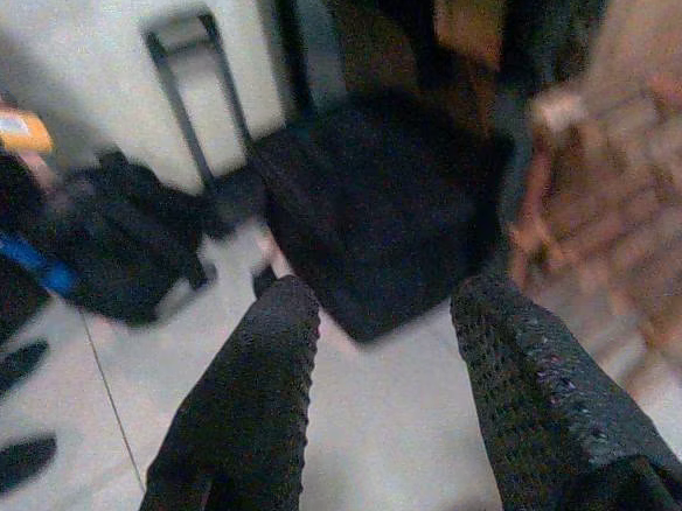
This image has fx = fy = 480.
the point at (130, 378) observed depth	84 cm
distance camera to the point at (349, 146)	87 cm
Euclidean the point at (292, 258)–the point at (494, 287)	82 cm
